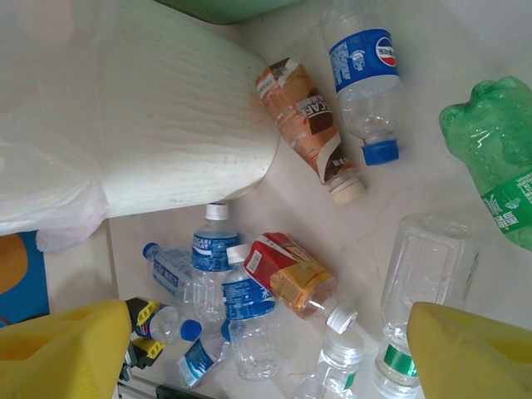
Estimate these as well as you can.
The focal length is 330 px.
Which way, and how far, should the hand shift sideways to be centered on the green soda bottle at column 486, row 130?
Options: right 15 cm | left 15 cm
right 15 cm
Up or down relative to the camera picture to get the arm pointing at the green soda bottle at column 486, row 130?
Options: down | up
up
Along the gripper's axis, how far is the green soda bottle at column 486, row 130 ahead of the jaws?
Options: 15 cm | 30 cm | 59 cm
15 cm
